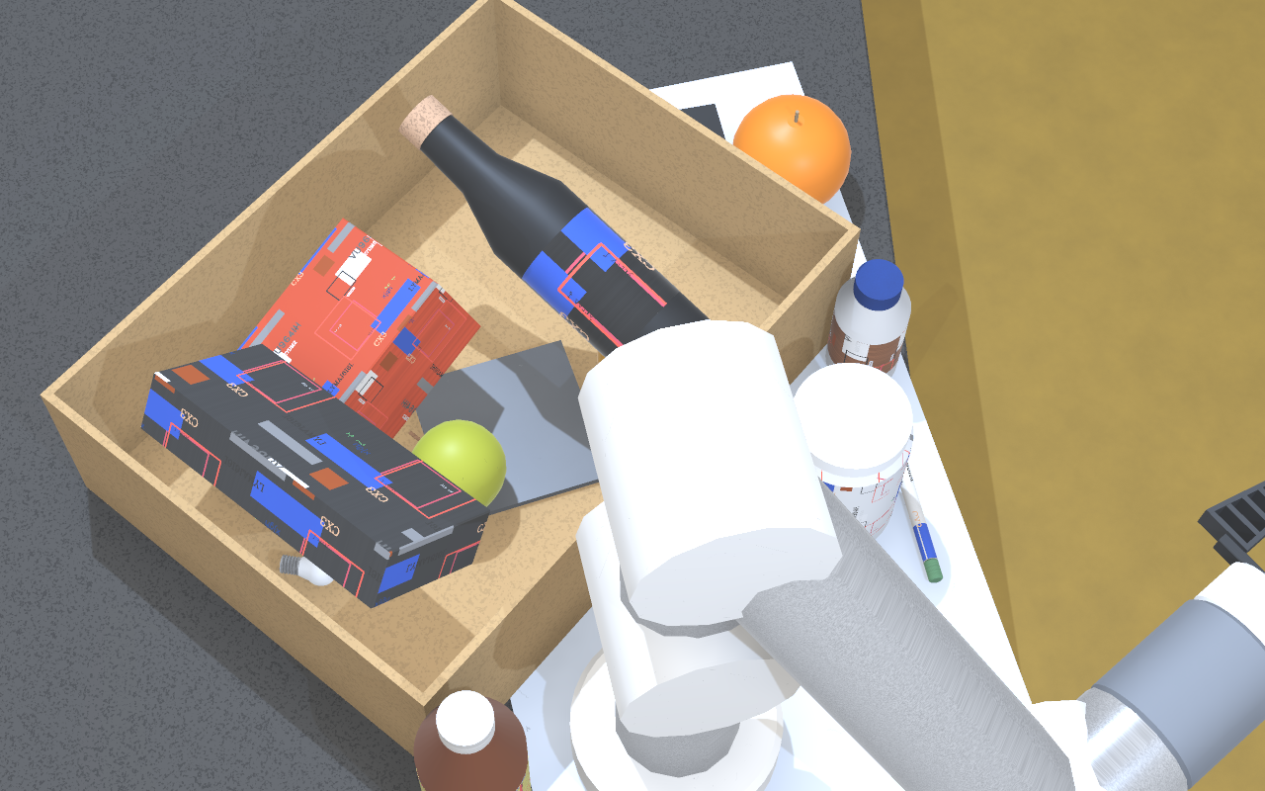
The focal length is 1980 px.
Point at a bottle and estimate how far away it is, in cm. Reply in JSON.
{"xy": [870, 317], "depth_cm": 123.3}
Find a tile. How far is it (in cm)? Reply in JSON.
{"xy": [522, 420], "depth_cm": 127.4}
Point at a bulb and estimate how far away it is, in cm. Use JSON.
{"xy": [303, 570], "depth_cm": 120.9}
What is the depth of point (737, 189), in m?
1.27
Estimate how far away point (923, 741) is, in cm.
93.8
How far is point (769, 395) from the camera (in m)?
0.86
